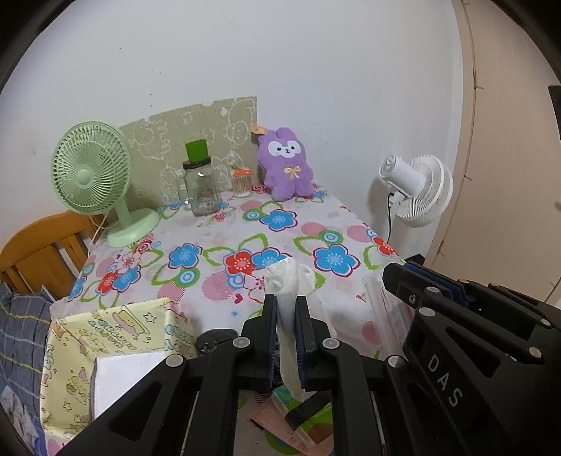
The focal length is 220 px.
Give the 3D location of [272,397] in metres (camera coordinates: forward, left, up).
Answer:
(0.176, 0.010, -0.152)

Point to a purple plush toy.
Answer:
(286, 163)

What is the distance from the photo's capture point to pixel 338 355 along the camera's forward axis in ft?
0.230

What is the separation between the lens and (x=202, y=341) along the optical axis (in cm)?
20.7

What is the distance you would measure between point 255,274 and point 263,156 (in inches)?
13.67

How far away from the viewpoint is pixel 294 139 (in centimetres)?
56.9

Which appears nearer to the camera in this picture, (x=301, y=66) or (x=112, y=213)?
(x=301, y=66)

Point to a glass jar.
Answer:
[200,186]

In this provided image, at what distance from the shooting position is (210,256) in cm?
39.2

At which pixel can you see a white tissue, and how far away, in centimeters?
[288, 280], 11.9 centimeters

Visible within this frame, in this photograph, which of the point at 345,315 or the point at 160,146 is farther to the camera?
the point at 160,146

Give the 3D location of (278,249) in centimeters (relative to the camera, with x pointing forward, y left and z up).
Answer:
(40.2, 0.7, -0.8)

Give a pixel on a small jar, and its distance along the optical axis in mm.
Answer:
(241, 182), 569 mm

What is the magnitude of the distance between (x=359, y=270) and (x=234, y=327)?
8.59 inches

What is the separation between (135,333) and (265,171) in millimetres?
500

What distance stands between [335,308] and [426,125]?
0.959 metres

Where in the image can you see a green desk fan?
(93, 175)

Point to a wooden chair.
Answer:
[39,249]

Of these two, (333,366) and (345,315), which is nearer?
(333,366)

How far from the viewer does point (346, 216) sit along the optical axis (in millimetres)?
488

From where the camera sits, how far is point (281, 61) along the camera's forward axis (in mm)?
459

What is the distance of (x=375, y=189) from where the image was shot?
836 millimetres

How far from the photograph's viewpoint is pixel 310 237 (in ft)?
1.393
